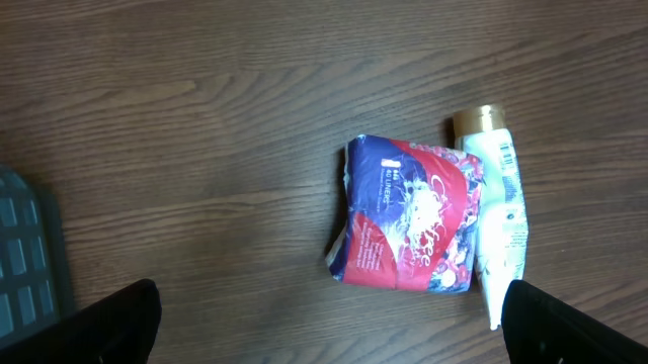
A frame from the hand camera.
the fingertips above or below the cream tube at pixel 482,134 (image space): Below.
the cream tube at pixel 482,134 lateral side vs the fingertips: Right.
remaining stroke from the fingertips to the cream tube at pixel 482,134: 230mm.
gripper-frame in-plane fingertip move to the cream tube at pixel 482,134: Right: 148mm and down: 24mm.
